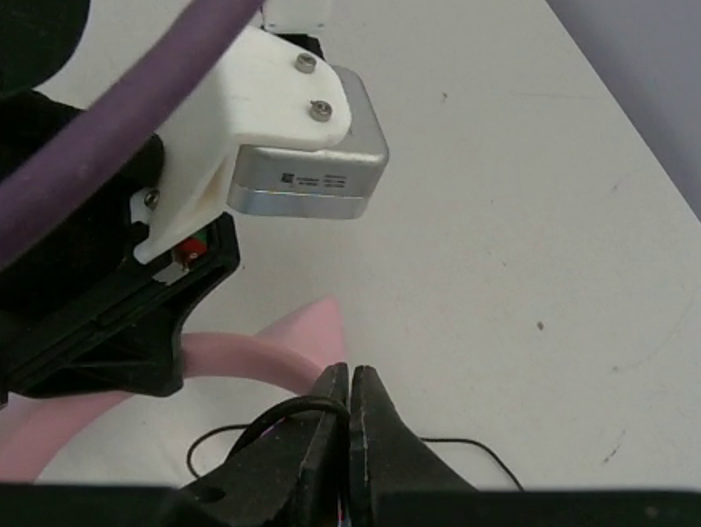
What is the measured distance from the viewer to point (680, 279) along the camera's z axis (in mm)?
540

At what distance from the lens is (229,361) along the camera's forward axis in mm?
275

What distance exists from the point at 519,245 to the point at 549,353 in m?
0.090

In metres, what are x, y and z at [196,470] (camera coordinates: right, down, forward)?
(-0.094, 0.126, 0.377)

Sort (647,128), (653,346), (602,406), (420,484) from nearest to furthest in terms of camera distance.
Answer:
(420,484)
(602,406)
(653,346)
(647,128)

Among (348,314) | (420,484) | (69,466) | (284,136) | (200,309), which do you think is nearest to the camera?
(420,484)

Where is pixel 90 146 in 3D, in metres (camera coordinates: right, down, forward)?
(-0.033, -0.015, 0.081)

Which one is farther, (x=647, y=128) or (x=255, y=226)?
(x=647, y=128)

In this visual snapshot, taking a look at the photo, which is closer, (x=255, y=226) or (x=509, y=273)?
(x=255, y=226)

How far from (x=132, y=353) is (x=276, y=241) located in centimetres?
21.0

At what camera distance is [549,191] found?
532mm

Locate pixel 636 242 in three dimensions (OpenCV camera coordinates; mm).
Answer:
(250, -18, 539)

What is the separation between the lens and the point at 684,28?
0.517 meters

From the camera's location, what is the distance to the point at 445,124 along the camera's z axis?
0.525m

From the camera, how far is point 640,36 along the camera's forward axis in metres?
0.551

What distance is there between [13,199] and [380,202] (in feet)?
1.335

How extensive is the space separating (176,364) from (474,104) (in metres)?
0.376

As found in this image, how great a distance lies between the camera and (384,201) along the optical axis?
483mm

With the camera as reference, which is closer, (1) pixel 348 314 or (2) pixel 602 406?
(1) pixel 348 314

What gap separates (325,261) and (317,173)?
28.4 centimetres

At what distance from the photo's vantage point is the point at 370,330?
17.40 inches

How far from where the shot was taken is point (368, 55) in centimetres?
52.7

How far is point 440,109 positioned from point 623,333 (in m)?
0.239
